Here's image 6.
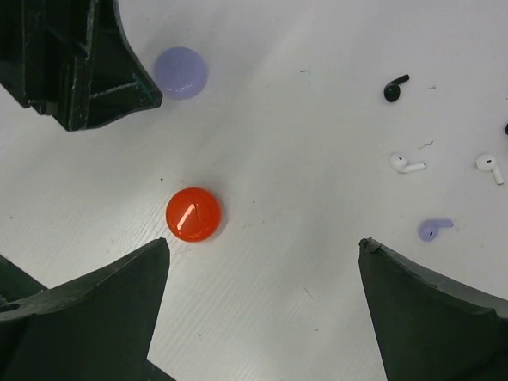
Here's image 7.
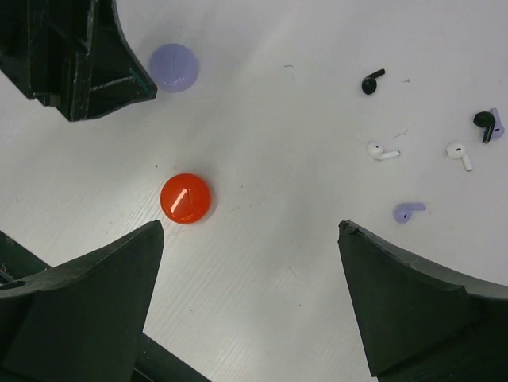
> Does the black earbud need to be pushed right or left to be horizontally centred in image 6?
Left
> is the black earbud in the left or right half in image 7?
Right
